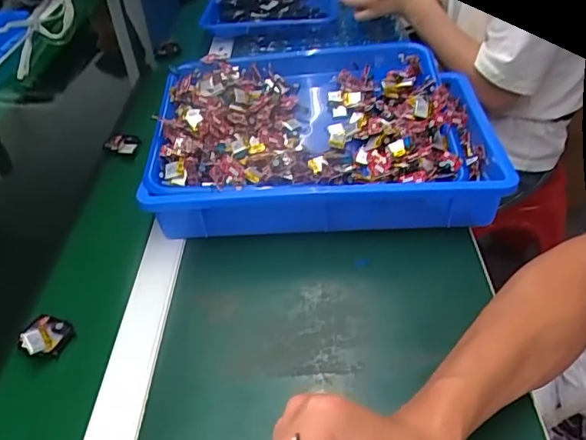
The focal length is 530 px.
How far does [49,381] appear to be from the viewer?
45.0 cm

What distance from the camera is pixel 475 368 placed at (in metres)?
0.352

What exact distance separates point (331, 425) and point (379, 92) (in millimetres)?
451

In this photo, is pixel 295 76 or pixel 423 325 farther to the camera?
pixel 295 76

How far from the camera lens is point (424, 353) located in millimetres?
440

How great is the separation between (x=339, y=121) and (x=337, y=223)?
5.72 inches

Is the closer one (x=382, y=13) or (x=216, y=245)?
(x=216, y=245)

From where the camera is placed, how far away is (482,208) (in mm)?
528

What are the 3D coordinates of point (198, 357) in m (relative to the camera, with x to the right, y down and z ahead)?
(-0.080, 0.116, 0.453)

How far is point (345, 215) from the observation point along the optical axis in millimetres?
534

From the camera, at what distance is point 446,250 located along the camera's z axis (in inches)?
20.65

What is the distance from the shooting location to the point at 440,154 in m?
0.569

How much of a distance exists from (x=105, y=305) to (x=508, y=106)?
0.707 metres

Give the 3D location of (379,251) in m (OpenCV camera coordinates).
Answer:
(0.087, 0.031, 0.534)

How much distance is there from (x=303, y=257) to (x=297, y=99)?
0.726ft

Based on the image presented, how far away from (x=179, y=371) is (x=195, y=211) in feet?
0.526

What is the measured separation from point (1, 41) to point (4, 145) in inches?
47.63

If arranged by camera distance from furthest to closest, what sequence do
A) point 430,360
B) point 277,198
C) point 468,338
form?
point 277,198
point 430,360
point 468,338

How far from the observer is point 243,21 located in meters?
0.979

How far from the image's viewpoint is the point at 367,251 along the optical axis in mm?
532

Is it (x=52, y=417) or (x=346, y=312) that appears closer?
(x=52, y=417)

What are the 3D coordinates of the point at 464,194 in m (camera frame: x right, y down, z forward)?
(0.165, -0.025, 0.514)

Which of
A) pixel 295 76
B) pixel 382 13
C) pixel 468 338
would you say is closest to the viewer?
pixel 468 338
